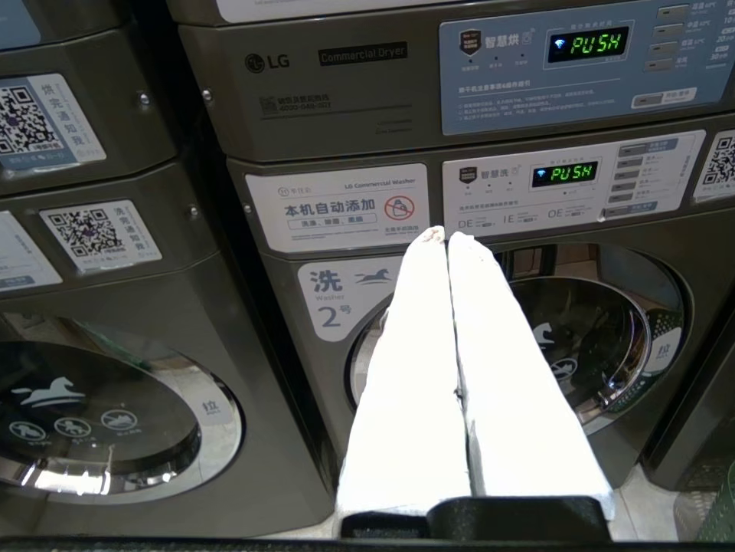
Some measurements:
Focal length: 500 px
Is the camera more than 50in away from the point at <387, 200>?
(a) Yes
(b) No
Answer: b
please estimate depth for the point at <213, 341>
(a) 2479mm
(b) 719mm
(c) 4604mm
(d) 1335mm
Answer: b
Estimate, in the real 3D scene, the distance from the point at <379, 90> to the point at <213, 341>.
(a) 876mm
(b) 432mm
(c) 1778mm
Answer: b
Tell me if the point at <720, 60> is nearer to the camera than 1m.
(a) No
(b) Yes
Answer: b
